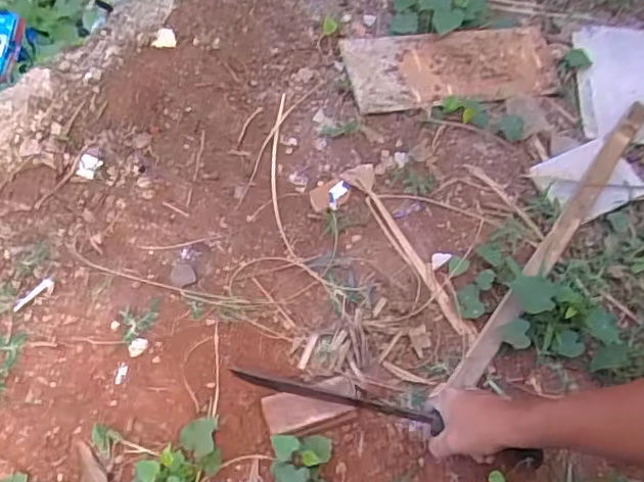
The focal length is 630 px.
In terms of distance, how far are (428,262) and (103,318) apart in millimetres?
456

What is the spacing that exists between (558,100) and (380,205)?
40.6cm

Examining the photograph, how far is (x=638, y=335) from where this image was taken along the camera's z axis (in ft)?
2.936

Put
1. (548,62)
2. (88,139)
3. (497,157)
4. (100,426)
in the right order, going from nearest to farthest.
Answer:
(100,426) → (88,139) → (497,157) → (548,62)

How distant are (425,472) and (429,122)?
545 mm

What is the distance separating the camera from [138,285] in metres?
0.850

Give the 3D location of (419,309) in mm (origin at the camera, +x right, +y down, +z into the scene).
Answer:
(134, 95, 868)

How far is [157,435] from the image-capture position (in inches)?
30.55

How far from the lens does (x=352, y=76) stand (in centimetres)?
104.9

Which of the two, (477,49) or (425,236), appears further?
(477,49)

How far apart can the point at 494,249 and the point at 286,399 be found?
14.89 inches

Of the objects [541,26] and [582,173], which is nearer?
[582,173]

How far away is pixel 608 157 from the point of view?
1026mm

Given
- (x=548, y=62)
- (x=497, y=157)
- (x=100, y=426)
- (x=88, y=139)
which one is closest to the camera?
(x=100, y=426)

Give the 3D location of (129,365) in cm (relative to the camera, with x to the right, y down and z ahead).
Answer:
(-24.6, 15.9, 80.9)

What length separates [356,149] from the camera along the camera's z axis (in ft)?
3.251

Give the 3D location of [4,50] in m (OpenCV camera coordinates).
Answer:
(-0.536, -0.322, 1.068)

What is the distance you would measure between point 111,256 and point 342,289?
32.0 centimetres

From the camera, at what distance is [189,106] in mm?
970

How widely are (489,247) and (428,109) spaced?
0.846 ft

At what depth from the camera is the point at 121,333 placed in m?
0.823

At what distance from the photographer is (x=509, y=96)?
3.591ft

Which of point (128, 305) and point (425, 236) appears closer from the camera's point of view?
point (128, 305)
